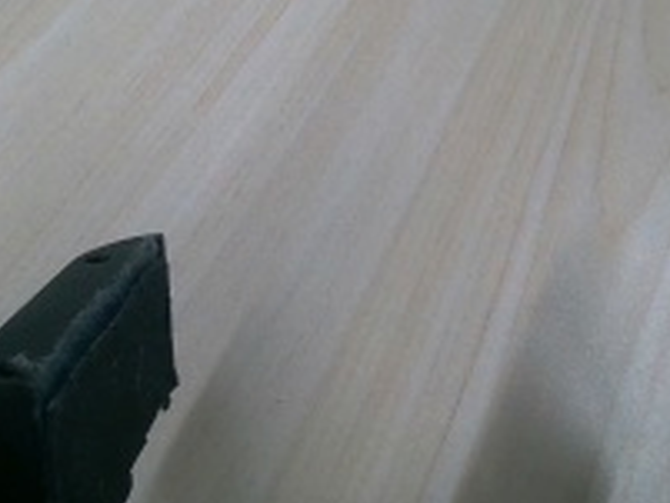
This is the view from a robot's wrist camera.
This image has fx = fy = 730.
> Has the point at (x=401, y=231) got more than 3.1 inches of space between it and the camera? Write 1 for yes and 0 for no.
1
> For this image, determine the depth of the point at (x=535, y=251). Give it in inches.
5.2
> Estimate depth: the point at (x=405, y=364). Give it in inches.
4.8
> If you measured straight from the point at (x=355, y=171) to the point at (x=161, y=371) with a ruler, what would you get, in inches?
2.4
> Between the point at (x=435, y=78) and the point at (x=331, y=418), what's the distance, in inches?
2.9
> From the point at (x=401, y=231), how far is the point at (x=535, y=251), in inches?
1.0
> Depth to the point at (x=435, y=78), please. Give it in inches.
5.8
